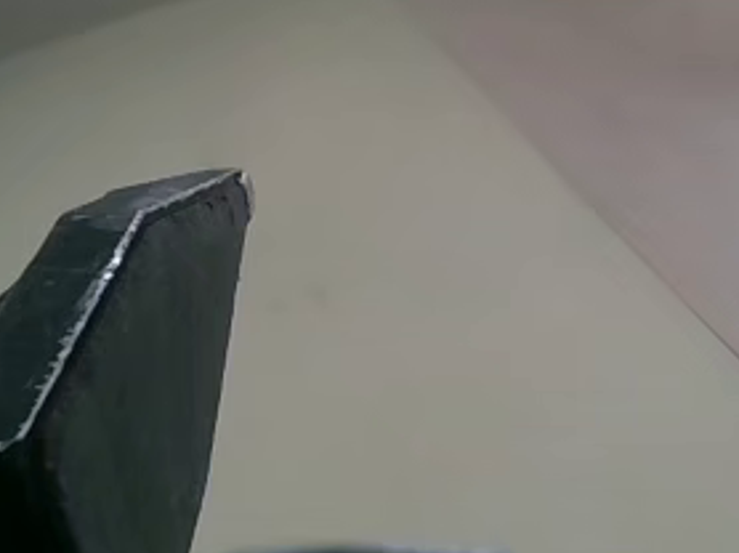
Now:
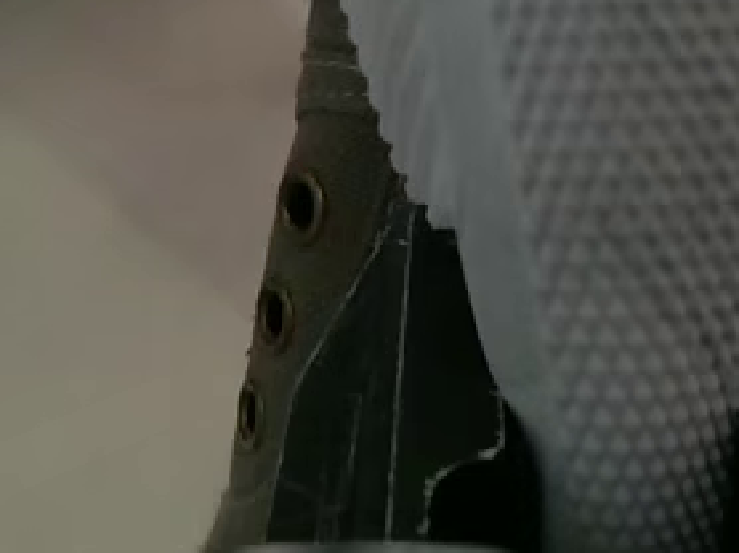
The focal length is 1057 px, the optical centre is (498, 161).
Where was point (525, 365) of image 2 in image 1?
out of view
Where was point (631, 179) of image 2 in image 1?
out of view
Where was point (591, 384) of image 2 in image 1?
out of view
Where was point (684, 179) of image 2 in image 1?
out of view
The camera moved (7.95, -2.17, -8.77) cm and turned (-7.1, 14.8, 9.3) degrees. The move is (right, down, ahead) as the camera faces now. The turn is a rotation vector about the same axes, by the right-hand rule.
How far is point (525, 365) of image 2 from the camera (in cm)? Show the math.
In image 1: out of view, so can't triangulate
Estimated depth: about 6.2 cm
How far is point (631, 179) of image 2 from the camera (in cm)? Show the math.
In image 1: out of view, so can't triangulate
Estimated depth: about 6.0 cm
